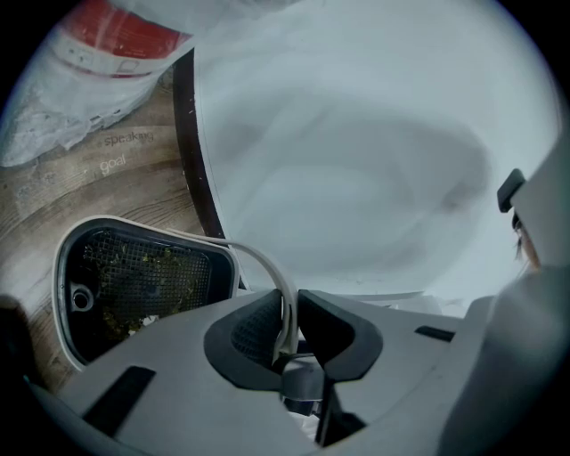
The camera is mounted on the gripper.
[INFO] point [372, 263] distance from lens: 34.0 centimeters
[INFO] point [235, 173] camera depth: 28.9 centimeters
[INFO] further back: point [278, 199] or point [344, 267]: point [344, 267]
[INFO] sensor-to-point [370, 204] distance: 26.9 centimeters
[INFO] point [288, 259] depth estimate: 38.1 centimeters
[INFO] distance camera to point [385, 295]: 39.0 centimeters
